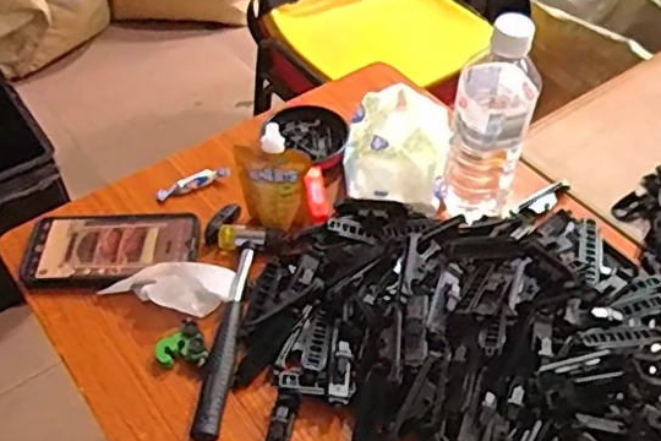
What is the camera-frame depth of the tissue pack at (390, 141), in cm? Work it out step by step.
Opposite edges: (402, 83), (402, 203)
Real size parallel to the image plane ≈ 12.6 cm
Apparent size = 203 − 83 = 120 px
Focal length ≈ 700 px
Depth = focal length × real size / apparent size = 700 × 12.6 / 120 = 73.5 cm
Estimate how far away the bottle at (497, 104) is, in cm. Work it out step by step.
Opposite edges: (519, 13), (456, 216)
Real size parallel to the image plane ≈ 19.3 cm
Apparent size = √((519 − 456)² + (216 − 13)²) = 213 px
Depth = focal length × real size / apparent size = 700 × 19.3 / 213 = 63.4 cm
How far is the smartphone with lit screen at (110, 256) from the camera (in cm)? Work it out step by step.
Opposite edges: (24, 253), (198, 248)
Real size parallel to the image plane ≈ 16.6 cm
Apparent size = √((198 − 24)² + (253 − 248)²) = 174 px
Depth = focal length × real size / apparent size = 700 × 16.6 / 174 = 66.8 cm
